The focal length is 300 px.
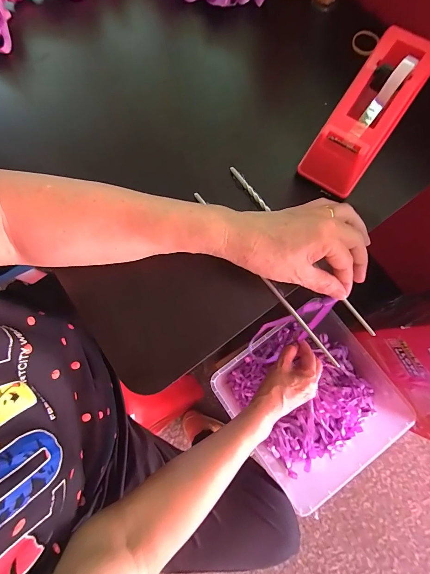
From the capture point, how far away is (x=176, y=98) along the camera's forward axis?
0.48 metres

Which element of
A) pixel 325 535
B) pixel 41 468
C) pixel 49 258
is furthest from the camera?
pixel 325 535

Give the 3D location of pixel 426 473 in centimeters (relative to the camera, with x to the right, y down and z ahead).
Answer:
(66.7, 58.4, 95.4)

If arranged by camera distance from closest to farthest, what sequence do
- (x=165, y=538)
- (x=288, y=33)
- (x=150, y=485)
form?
(x=165, y=538) < (x=150, y=485) < (x=288, y=33)

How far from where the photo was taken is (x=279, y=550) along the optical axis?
18.50 inches

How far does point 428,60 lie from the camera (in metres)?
0.27

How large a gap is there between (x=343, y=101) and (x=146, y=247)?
23.3 centimetres

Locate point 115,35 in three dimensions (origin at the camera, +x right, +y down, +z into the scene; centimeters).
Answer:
(-14.5, -36.5, 42.3)

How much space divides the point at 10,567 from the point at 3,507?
4.5 centimetres

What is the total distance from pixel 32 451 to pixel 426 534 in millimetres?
1206

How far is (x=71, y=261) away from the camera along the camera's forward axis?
0.30 meters

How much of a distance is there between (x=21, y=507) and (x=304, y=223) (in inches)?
11.46

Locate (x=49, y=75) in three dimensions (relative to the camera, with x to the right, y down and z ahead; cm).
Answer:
(-24.5, -31.5, 43.7)

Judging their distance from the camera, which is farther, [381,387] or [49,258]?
[381,387]

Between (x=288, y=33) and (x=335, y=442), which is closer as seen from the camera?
(x=288, y=33)

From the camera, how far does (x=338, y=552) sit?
91.8 cm

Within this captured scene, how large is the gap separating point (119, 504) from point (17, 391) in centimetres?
19.4

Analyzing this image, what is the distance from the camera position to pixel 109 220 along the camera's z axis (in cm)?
25.8

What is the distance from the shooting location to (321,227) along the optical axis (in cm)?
24.3

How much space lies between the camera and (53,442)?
0.27 m

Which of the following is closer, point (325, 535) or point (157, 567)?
point (157, 567)

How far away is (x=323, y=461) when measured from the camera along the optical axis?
0.66m

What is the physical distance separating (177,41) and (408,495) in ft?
4.28
